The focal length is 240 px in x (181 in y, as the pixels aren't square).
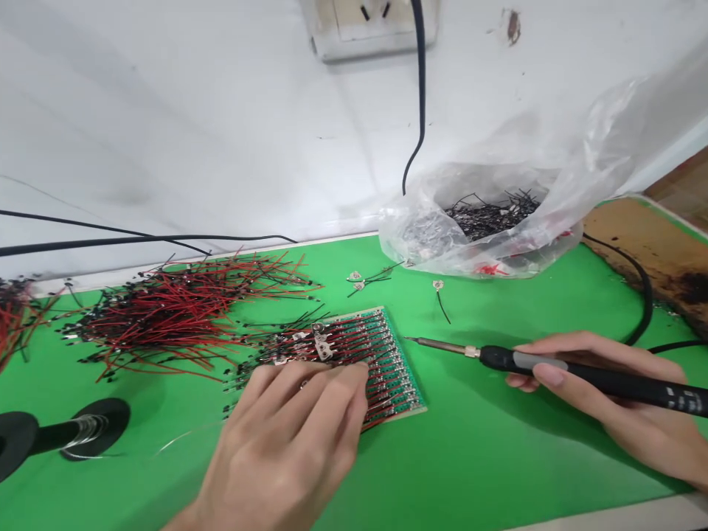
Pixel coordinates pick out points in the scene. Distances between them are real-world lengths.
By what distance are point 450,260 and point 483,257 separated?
3.4cm

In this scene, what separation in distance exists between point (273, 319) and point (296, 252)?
0.124m

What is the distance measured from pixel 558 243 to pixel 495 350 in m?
0.153

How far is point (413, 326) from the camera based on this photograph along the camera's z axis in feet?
0.827

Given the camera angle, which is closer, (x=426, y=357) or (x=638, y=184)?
(x=426, y=357)

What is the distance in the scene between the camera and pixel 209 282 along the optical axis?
306 millimetres

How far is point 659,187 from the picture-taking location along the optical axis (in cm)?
29.6

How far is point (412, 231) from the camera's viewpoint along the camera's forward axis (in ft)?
0.912

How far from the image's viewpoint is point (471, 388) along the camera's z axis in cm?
20.8

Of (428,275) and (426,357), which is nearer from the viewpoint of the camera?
(426,357)

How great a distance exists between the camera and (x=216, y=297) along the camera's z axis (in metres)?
0.295

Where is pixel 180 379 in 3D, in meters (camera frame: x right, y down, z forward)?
(-0.175, 0.155, 0.257)

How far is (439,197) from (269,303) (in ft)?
0.966

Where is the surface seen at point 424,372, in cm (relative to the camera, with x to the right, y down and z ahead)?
(6.9, 13.9, 22.2)

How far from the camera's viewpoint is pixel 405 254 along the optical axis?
0.280 meters

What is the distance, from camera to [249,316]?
287 millimetres

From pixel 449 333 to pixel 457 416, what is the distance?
91mm

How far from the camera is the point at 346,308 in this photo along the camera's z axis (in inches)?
10.78

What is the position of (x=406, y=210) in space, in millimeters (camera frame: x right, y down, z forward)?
(54, -74, 235)

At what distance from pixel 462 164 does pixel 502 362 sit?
0.865 ft
